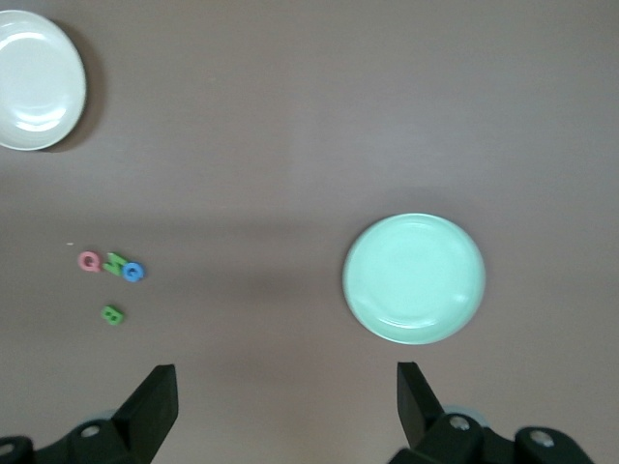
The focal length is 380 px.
Question: In gripper-forward terms, how far away is the mint green plate at x=413, y=279 from the tips? Measure in meters.
Answer: Around 0.396 m

Question: Which side would I find the mint green plate at x=413, y=279 on relative to my fingers, left or right?
Answer: Right

